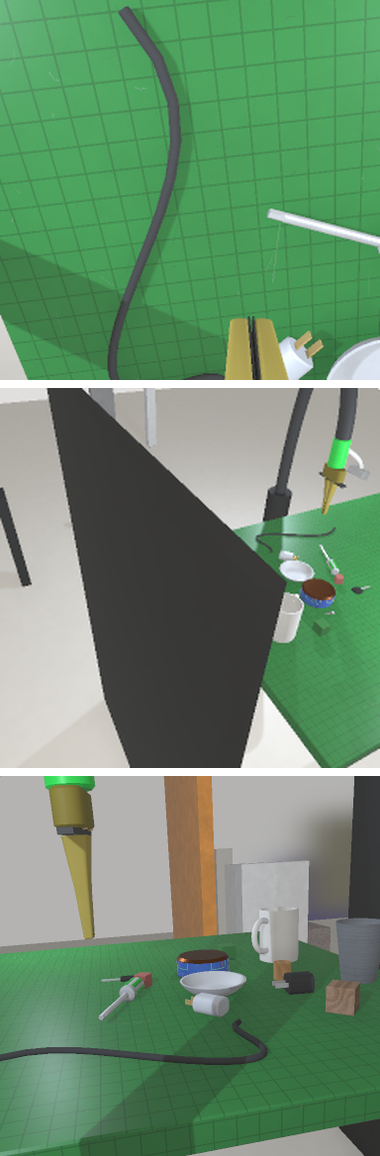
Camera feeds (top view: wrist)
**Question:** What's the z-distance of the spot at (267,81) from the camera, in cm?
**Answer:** I'd estimate 19.4 centimetres.

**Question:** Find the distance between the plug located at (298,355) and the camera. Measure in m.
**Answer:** I'd estimate 0.242 metres.

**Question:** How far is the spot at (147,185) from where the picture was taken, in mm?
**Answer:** Roughly 222 millimetres.

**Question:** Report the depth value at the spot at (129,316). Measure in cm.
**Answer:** Around 26.0 centimetres.

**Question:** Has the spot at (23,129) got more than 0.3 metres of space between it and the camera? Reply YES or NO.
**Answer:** NO.

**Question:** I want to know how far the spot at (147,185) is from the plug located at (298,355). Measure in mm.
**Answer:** About 167 millimetres apart.

